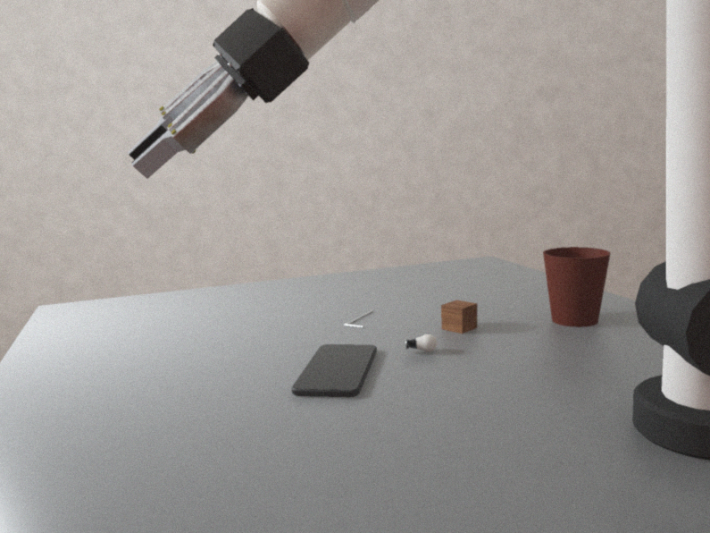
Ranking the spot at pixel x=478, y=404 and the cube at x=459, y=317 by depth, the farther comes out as the cube at x=459, y=317.
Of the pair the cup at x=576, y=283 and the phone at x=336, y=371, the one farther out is the cup.
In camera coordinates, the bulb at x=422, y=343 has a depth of 81.4 cm.
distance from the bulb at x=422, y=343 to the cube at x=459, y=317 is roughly 9.9 cm
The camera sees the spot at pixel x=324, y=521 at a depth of 46.8 cm.
